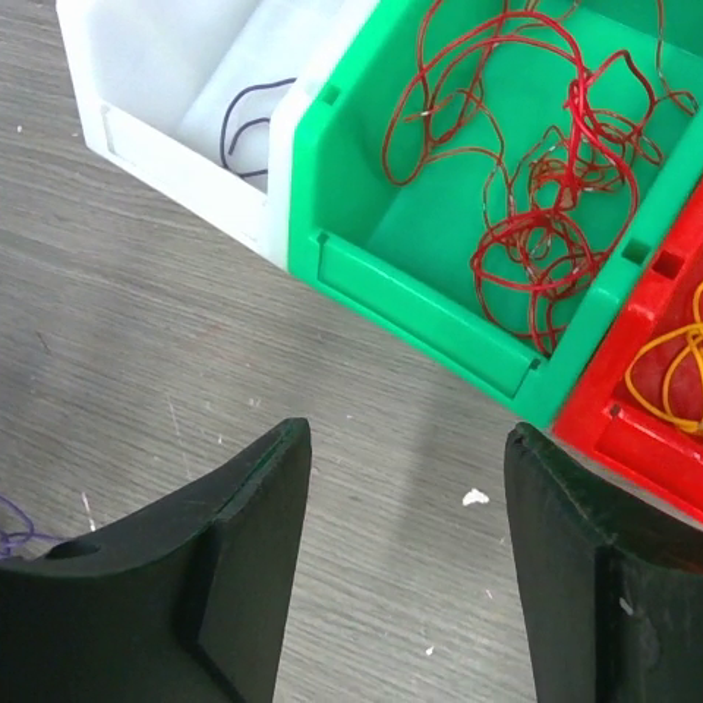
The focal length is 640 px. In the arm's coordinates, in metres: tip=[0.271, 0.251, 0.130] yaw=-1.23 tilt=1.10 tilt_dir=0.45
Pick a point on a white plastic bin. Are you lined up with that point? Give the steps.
White plastic bin: pixel (166, 54)
Spot straight below the gripper: (470, 462)
Error right in the picture ≈ -0.126 m
Error up in the picture ≈ 0.180 m
Picture right, in the arm's axes = (cos(yaw), sin(yaw)) = (cos(-1.23), sin(-1.23)) = (0.334, -0.942)
Picture up, in the arm's axes = (-sin(yaw), cos(yaw)) = (0.942, 0.334)
Move = error right × picture right + error up × picture up = -0.126 × (0.334, -0.942) + 0.180 × (0.942, 0.334) = (0.127, 0.179) m
Target = tip + move = (0.271, 0.251) + (0.127, 0.179) = (0.398, 0.430) m
Distance to move = √(0.127² + 0.179²) = 0.219 m
Lined up (within 0.02 m)? 0.219 ≥ 0.02, so no
